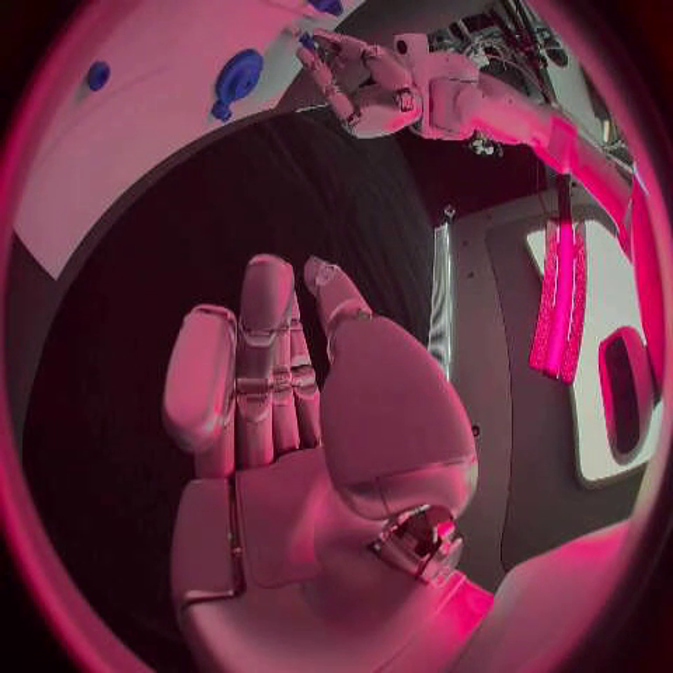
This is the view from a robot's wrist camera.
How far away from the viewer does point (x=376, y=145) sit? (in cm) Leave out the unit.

125.6

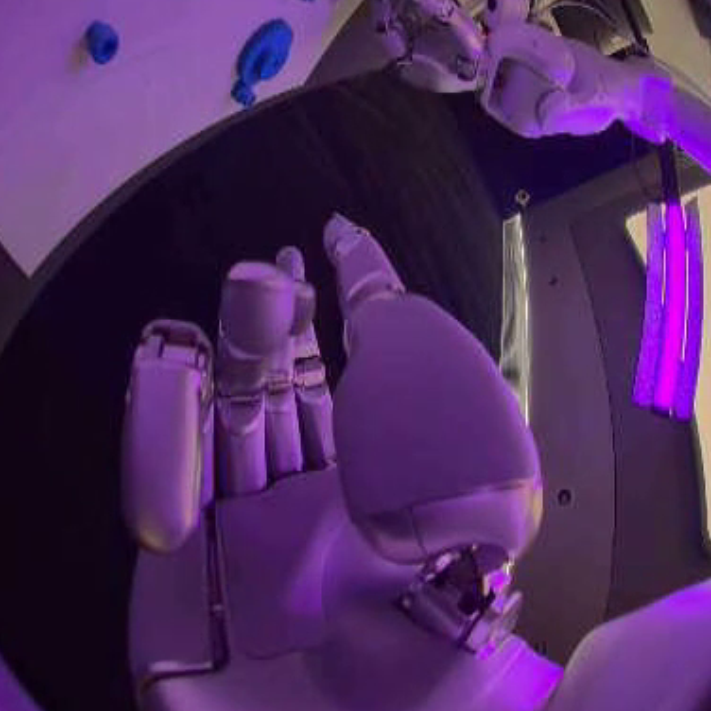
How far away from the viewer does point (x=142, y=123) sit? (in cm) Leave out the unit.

11.0

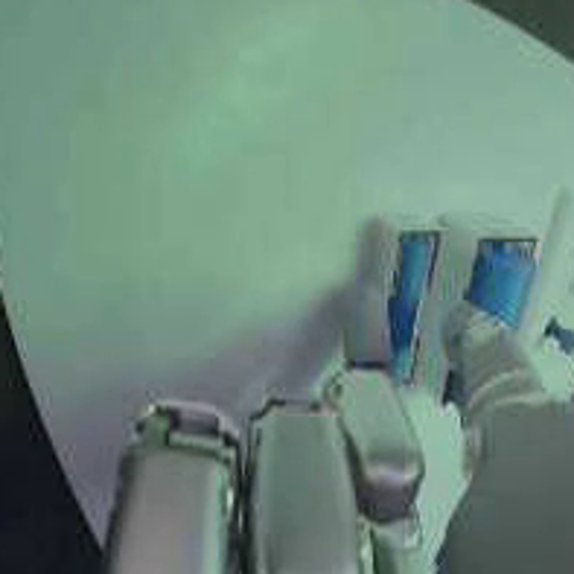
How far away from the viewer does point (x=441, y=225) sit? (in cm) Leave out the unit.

14.7

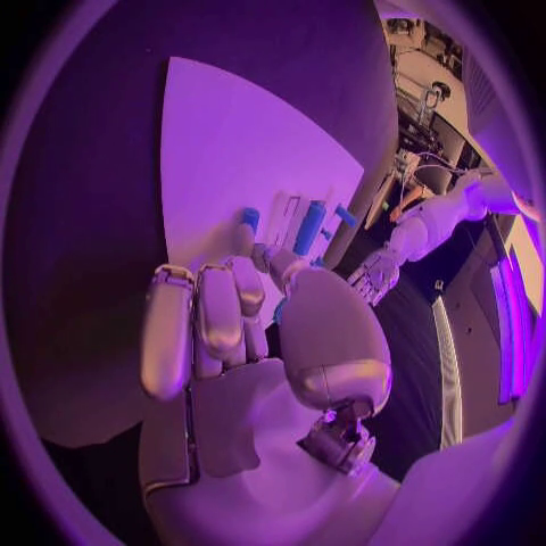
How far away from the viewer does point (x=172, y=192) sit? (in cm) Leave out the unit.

8.0

